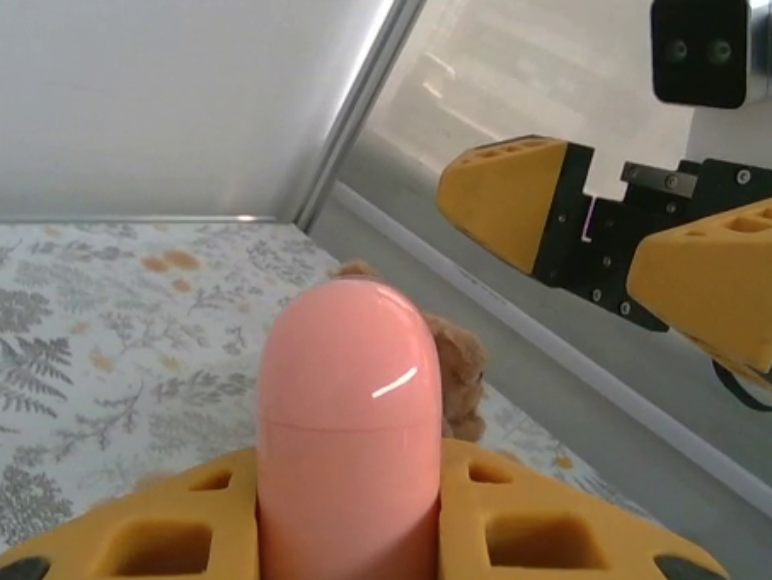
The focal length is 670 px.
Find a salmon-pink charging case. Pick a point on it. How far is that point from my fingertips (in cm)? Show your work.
Where the fingertips would meet: pixel (349, 482), depth: about 9.3 cm
Salmon-pink charging case: pixel (348, 454), depth: about 7.0 cm
Forward = object depth - fingertip depth = 7.0 - 9.3 = -2.3 cm
Right of the fingertips: about -0.1 cm
Down from the fingertips: about -1.2 cm
Total distance = sqrt(forward^2 + right^2 + down^2) = sqrt((-2.3)^2 + (-0.1)^2 + (-1.2)^2) = 2.6 cm
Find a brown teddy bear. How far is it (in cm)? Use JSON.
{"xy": [462, 355], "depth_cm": 61.3}
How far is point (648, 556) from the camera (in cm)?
6.6
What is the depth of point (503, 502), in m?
0.075
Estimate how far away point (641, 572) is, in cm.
6.4
